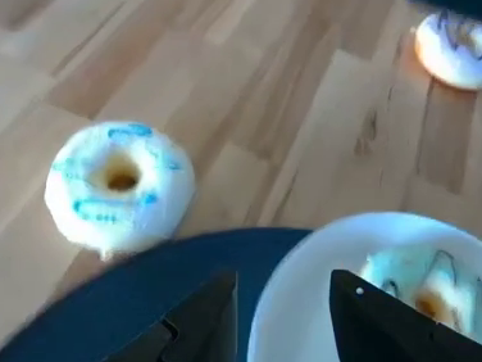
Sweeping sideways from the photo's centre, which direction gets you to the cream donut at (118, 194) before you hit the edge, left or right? Left.
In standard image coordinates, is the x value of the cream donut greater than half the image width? No.
